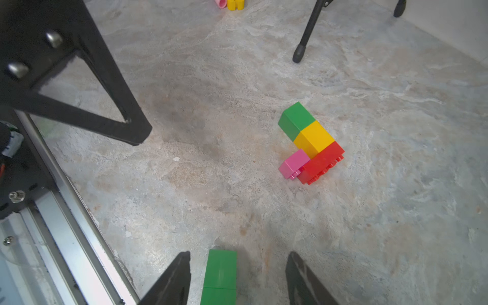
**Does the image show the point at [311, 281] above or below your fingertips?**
Below

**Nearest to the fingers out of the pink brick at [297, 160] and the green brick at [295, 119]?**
The pink brick

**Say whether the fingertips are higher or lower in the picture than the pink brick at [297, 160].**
Lower

